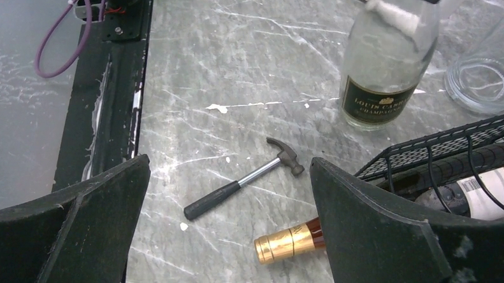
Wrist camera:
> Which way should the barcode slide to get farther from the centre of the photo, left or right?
right
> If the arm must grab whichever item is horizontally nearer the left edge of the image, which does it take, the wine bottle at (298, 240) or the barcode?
the wine bottle
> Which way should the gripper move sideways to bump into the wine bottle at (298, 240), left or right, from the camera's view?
right
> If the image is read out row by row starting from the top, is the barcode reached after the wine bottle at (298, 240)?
no
